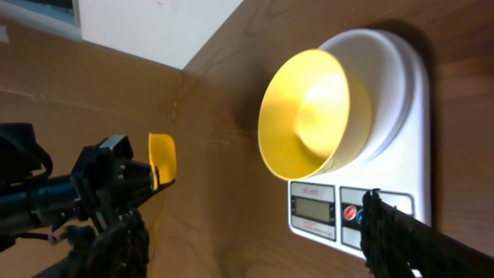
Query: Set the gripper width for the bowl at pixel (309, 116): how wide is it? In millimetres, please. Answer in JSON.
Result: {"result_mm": 115}
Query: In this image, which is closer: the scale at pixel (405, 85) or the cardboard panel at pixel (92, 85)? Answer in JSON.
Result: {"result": "scale"}
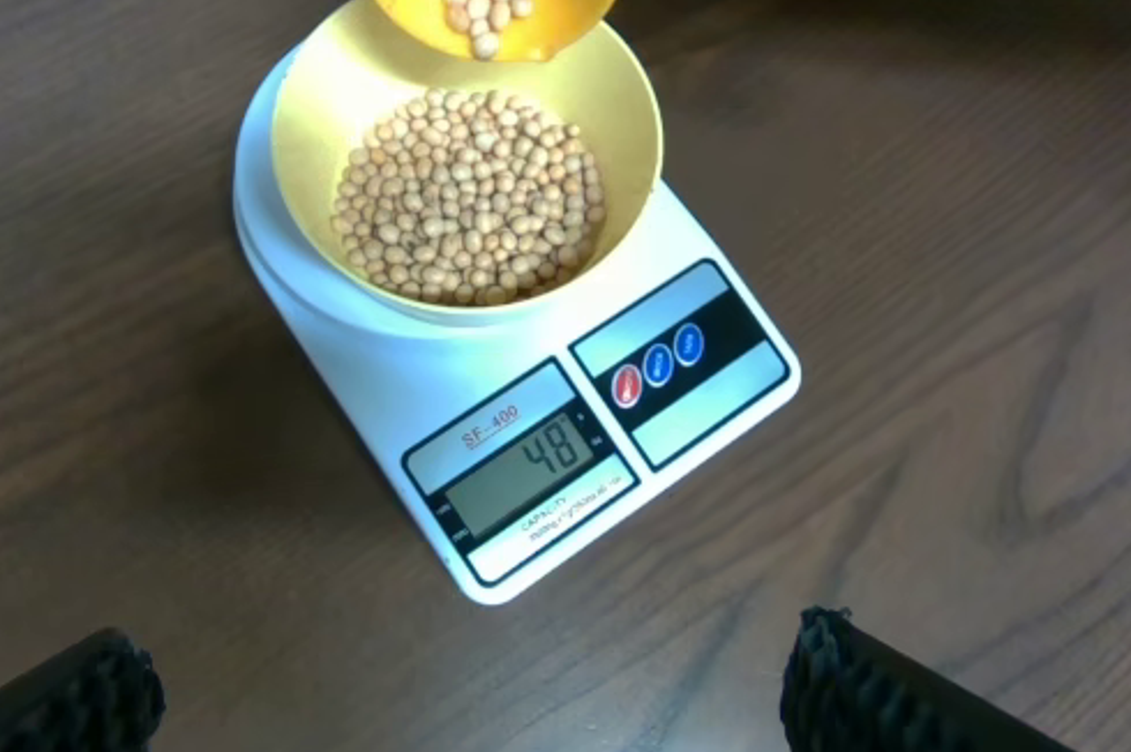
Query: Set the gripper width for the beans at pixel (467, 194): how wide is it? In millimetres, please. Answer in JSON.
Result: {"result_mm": 94}
